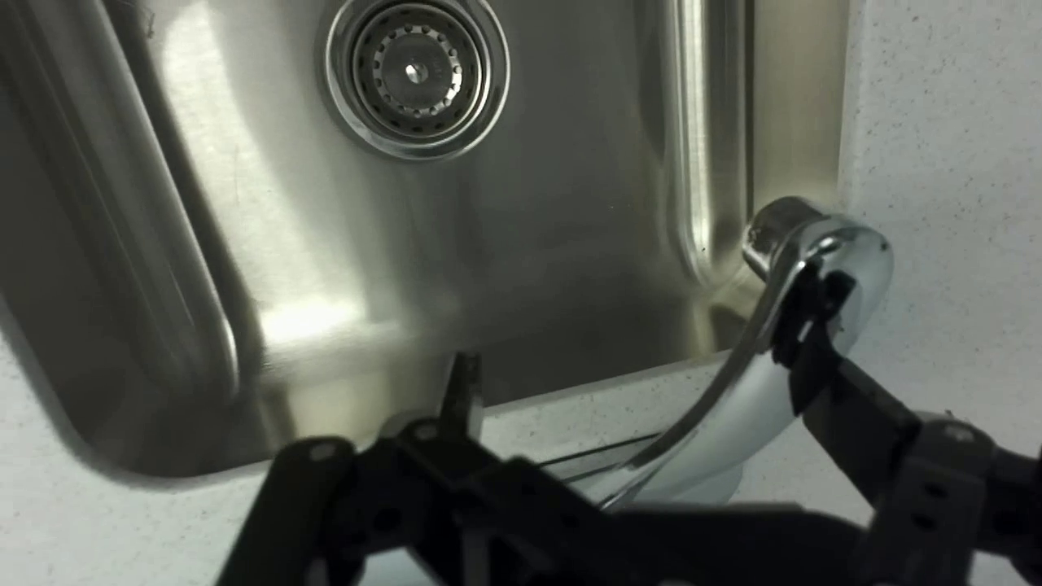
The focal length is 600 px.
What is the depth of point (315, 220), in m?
0.409
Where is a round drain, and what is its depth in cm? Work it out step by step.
Pixel: (413, 55)
Opposite edges: (326, 79), (508, 79)
Size in pixels = 508 - 326 = 182 px
True size: about 12.1 cm
Distance = focal length * true size / size in pixels = 600 * 12.1 / 182 = 39.9 cm
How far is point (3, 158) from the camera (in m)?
0.279
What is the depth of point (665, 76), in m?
0.420
